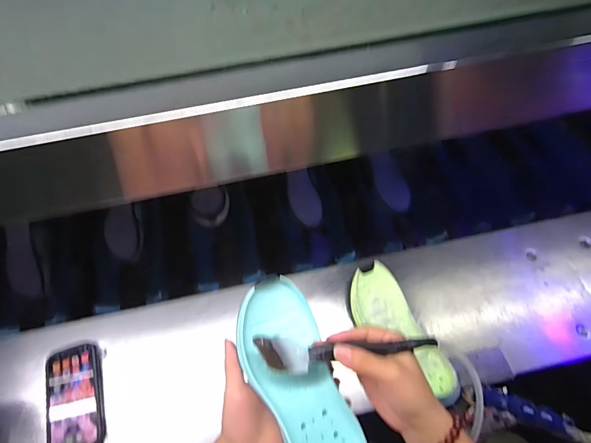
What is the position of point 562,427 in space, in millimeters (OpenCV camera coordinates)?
(301, 235, 439)

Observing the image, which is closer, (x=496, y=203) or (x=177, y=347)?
(x=177, y=347)

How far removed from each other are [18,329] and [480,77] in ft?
3.635

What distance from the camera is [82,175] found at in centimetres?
69.9

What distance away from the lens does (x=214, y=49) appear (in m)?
0.338

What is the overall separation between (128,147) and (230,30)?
1.263 ft

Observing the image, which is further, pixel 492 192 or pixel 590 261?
pixel 492 192

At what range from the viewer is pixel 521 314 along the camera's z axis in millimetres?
644

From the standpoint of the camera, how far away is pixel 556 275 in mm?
687

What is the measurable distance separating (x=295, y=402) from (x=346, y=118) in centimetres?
51.1

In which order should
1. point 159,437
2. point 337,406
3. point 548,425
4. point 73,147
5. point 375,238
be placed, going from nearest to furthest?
point 337,406, point 548,425, point 159,437, point 73,147, point 375,238

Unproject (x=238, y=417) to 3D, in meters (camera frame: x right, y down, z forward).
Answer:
(-0.057, 0.193, 0.355)

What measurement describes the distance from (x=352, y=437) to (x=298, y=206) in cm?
48.7

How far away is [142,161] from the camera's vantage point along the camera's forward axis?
0.646 metres

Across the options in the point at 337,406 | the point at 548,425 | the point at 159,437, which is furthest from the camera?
the point at 159,437

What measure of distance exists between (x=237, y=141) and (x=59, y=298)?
510 millimetres

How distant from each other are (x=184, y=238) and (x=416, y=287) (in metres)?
0.464

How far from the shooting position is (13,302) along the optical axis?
26.04 inches

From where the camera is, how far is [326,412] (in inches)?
14.54

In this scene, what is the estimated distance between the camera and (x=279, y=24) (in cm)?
35.3

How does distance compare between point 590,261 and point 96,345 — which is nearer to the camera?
point 96,345

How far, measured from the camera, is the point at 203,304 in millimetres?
641

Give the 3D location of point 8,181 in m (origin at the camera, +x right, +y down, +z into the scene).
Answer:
(-0.500, -0.070, 0.595)
